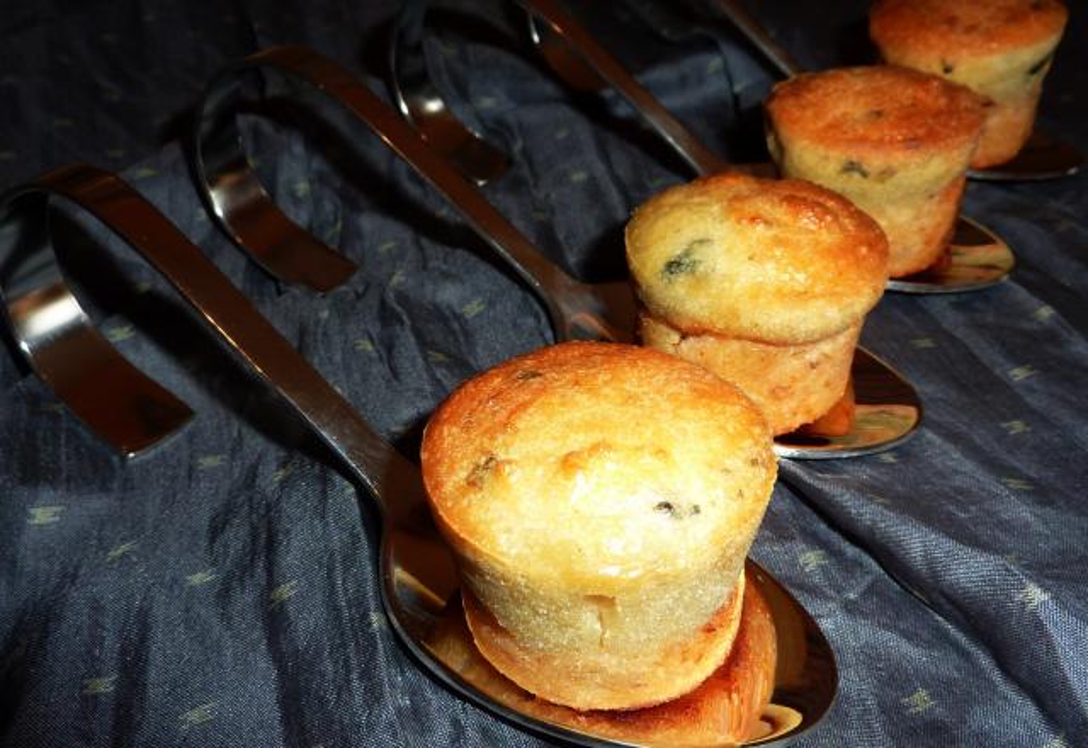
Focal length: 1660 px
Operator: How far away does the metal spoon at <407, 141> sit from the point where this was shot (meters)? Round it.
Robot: 0.24
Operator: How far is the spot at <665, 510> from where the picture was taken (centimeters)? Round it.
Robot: 19
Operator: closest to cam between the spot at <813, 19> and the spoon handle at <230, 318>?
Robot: spoon handle at <230, 318>
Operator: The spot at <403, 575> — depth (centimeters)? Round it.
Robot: 21
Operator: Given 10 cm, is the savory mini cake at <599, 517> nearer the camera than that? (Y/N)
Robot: N
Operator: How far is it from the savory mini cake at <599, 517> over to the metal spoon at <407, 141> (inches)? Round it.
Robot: 3
